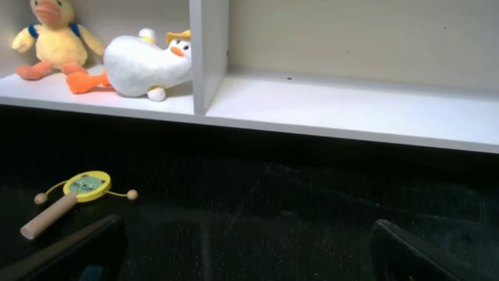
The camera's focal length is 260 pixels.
on the wrist cam picture how far up or down is the white divider at pixel (209, 55) from where the fingers aim
Roughly is fine.

Up by 2 centimetres

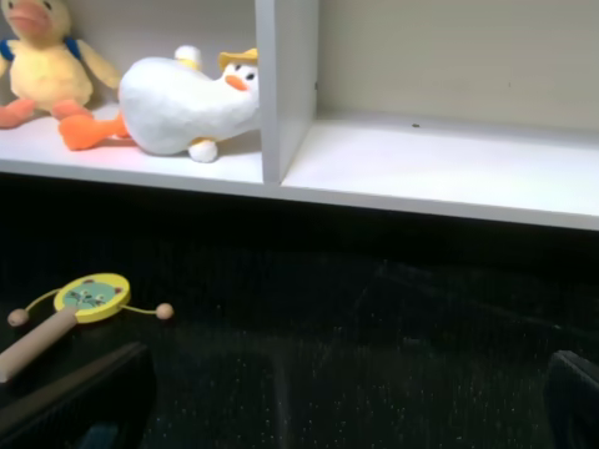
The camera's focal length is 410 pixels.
on the wrist cam picture how far up or down is the yellow duck plush at pixel (39, 56) from where the fingers aim
Roughly is fine.

Up by 4 centimetres

